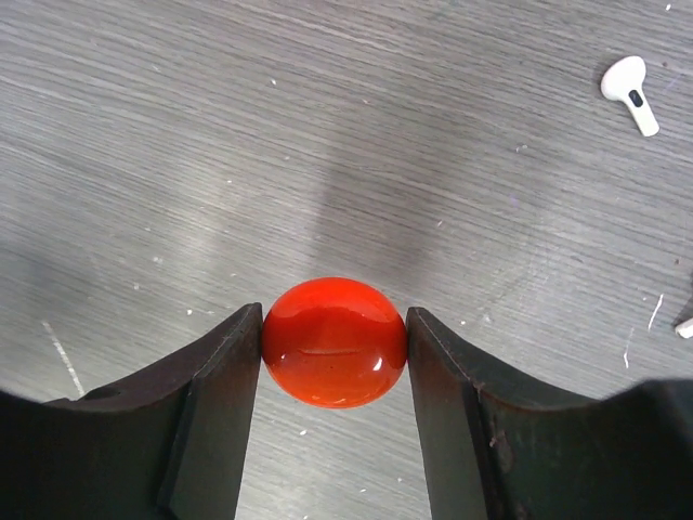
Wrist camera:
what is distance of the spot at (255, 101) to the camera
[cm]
20.3 centimetres
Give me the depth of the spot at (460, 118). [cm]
18.8 centimetres
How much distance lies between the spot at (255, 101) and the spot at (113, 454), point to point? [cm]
18.1 centimetres
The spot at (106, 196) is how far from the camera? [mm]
231 millimetres
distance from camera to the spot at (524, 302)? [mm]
203 millimetres
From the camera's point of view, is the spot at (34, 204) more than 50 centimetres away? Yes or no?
no
